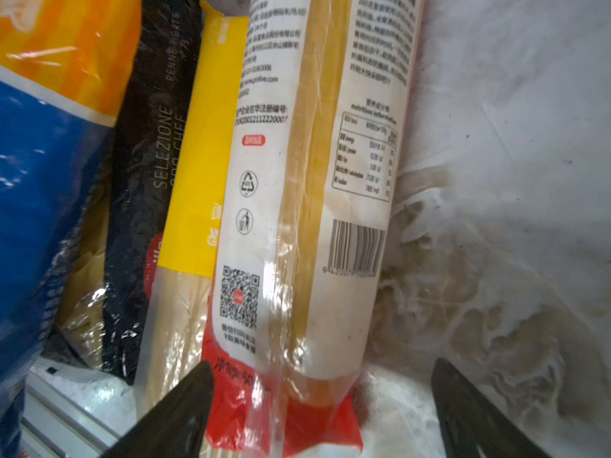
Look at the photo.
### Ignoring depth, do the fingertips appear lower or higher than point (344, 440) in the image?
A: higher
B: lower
A

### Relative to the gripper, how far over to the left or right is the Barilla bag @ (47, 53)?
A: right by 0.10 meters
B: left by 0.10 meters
B

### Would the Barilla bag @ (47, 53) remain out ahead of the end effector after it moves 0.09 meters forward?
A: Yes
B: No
B

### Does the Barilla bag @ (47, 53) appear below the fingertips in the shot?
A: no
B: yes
A

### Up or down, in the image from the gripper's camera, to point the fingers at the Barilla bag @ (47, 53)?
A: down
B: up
B

